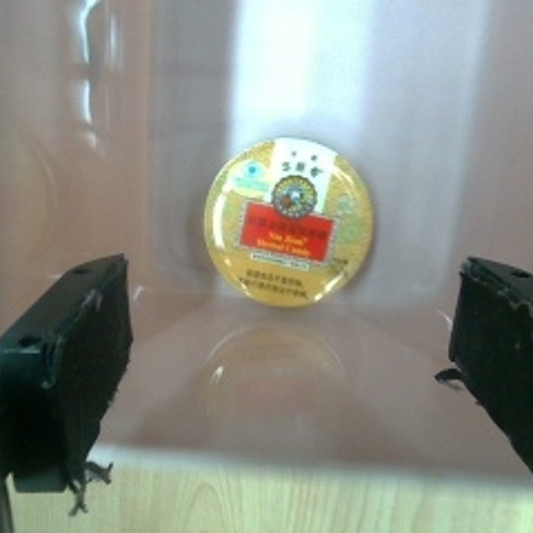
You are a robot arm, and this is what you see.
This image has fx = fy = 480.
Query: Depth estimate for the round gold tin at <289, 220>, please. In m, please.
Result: Its depth is about 0.203 m.
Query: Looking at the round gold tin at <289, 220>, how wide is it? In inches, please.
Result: It's about 2.8 in across.
